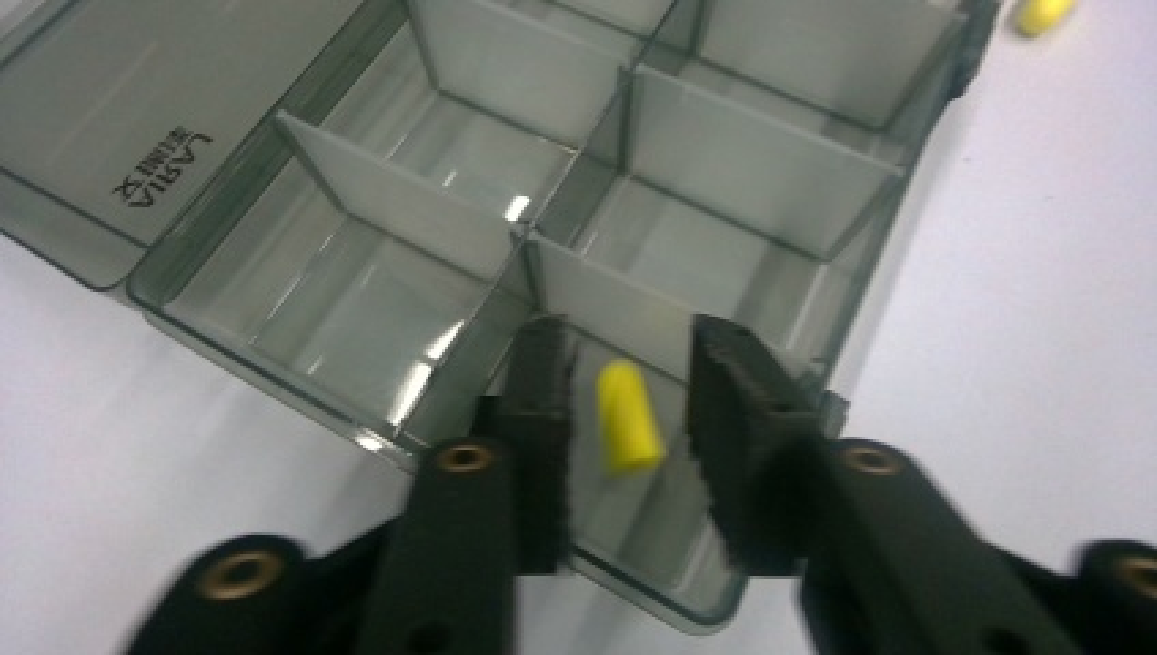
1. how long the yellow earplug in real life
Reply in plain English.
My estimate is 0.027 m.
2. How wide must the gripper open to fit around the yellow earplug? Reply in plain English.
Looks like 0.013 m.
